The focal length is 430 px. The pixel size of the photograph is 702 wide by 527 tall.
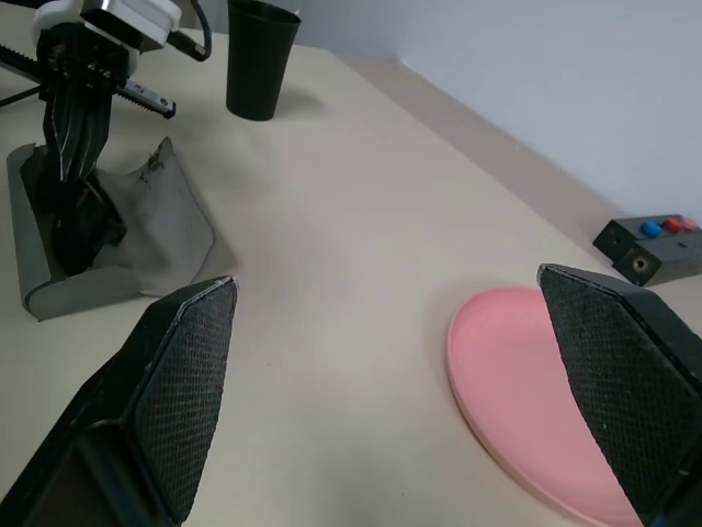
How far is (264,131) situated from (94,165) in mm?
250

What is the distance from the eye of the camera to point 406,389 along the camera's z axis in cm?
28.2

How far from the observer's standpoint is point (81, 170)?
0.910 feet

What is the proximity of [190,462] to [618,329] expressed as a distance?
0.247 ft

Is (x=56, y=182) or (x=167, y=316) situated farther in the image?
(x=56, y=182)

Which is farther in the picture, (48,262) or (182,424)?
(48,262)

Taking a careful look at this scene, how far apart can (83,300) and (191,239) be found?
92 mm

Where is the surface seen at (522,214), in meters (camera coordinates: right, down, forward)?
(0.218, -0.061, 0.532)

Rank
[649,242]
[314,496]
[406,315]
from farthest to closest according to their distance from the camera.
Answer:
[649,242]
[406,315]
[314,496]

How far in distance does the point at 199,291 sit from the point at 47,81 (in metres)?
0.285

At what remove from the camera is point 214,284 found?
89 mm

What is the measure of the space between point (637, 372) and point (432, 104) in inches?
30.74

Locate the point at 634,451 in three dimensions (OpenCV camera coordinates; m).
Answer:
(0.046, 0.030, 0.069)

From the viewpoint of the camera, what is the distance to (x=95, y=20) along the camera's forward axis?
0.261m

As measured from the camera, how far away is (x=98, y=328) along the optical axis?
25.5cm

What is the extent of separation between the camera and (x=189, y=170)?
39.8cm

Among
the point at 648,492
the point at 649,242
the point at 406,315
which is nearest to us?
the point at 648,492

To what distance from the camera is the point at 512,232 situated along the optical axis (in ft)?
1.603

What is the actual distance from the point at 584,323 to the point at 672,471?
2.9 centimetres

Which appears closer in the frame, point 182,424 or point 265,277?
point 182,424

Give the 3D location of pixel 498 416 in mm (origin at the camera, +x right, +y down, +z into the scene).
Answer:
(99, 98, 278)

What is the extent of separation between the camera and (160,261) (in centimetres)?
30.4

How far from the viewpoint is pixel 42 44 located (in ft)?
0.900
